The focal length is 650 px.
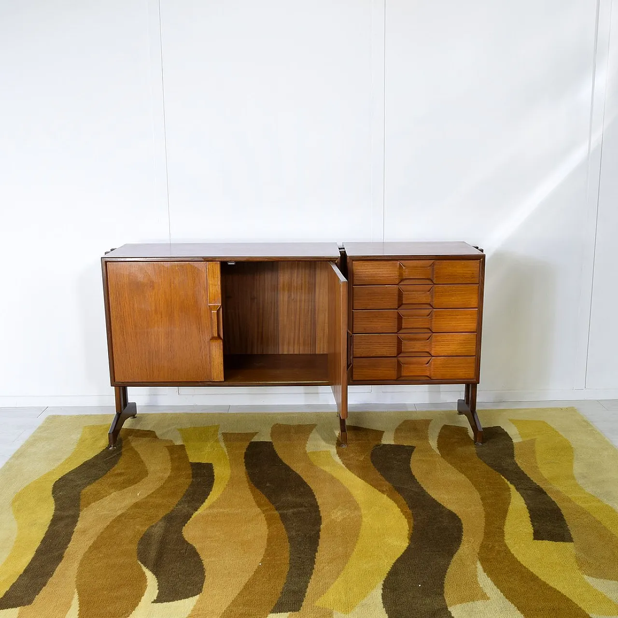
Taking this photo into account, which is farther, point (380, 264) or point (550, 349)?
point (550, 349)

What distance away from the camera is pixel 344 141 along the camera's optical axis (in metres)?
3.04

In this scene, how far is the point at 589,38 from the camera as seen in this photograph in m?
2.96

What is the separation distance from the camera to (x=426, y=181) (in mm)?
3080

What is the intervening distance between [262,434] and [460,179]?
4.93 ft

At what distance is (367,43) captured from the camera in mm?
2947

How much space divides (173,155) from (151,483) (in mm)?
1493

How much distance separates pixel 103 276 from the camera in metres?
2.67

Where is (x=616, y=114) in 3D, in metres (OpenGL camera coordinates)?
(1.44, 0.91, -3.04)

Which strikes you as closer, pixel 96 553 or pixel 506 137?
pixel 96 553

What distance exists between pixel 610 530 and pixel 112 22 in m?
2.87

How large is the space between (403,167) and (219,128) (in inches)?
34.6

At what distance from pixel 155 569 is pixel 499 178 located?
2250 mm

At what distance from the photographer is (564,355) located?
3.27 meters

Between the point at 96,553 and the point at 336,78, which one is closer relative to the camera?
the point at 96,553

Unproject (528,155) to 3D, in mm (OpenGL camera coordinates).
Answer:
(1030, 722, -3055)

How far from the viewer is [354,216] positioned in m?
3.11

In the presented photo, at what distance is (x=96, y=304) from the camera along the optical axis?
319 centimetres

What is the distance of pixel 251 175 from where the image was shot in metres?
3.06

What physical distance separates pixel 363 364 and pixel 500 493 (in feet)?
2.47

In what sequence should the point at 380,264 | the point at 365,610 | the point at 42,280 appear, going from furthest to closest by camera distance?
the point at 42,280 → the point at 380,264 → the point at 365,610

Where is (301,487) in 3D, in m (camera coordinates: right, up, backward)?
(-0.03, -0.67, -2.45)

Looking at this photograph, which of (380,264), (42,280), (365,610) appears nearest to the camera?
(365,610)
